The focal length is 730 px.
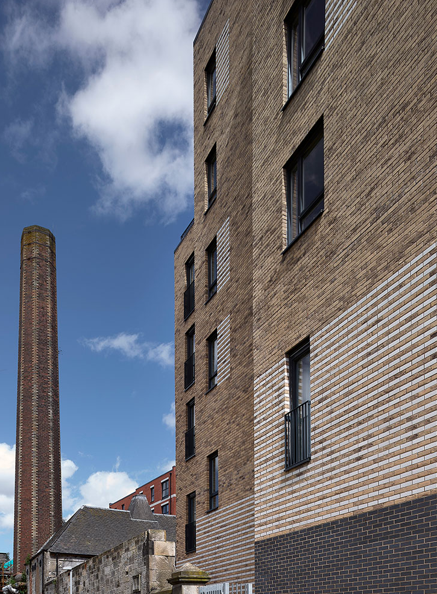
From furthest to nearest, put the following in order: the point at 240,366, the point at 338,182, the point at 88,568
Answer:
the point at 88,568
the point at 240,366
the point at 338,182

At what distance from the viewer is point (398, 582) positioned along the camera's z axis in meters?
8.79

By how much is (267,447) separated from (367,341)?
4.30 meters

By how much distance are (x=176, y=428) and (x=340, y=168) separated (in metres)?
13.9

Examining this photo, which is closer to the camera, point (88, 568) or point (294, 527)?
point (294, 527)

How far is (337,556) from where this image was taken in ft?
34.0

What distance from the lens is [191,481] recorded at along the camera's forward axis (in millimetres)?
20772

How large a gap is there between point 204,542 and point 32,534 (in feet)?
93.1

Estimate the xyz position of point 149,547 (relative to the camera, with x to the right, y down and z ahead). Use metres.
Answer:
(-1.66, 6.01, 17.26)

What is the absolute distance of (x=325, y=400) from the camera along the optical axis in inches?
454

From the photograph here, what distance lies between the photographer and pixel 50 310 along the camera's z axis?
5018 cm

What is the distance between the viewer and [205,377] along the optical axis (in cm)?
2056

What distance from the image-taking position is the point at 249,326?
666 inches

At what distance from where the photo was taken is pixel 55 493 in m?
45.4

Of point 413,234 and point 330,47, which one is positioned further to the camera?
point 330,47

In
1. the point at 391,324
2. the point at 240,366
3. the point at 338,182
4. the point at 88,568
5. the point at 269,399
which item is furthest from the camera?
the point at 88,568

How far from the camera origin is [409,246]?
31.2ft

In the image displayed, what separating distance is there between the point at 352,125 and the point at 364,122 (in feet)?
1.52

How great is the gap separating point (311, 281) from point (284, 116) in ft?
13.3

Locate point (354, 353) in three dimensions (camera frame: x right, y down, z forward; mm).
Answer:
(1976, 824, 10711)

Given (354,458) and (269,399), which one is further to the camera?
(269,399)

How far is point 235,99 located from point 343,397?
36.2 feet

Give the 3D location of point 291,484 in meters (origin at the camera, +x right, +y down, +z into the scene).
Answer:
(1.25, 3.21, 12.45)
